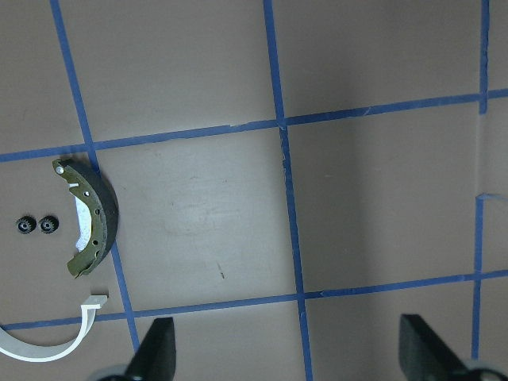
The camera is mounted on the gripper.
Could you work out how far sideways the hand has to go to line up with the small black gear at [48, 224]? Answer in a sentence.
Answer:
The TCP must translate sideways to align with the small black gear at [48, 224], by 285 mm to the left.
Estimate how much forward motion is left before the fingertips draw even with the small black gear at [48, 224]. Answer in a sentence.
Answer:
To be level with the small black gear at [48, 224], the gripper must still advance 316 mm.
